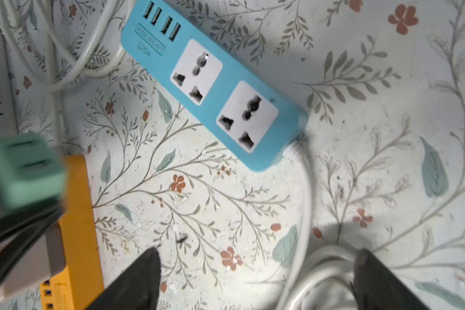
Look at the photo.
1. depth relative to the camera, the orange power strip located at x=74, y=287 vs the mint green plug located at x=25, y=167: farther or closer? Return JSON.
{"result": "farther"}
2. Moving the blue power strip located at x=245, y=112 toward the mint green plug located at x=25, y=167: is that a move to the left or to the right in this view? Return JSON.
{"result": "left"}
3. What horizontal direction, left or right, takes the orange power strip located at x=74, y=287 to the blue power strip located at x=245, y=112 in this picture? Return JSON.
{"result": "right"}
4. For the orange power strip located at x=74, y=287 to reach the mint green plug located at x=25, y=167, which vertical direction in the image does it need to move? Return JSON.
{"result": "up"}
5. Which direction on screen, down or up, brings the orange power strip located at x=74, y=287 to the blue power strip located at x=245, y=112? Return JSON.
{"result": "up"}
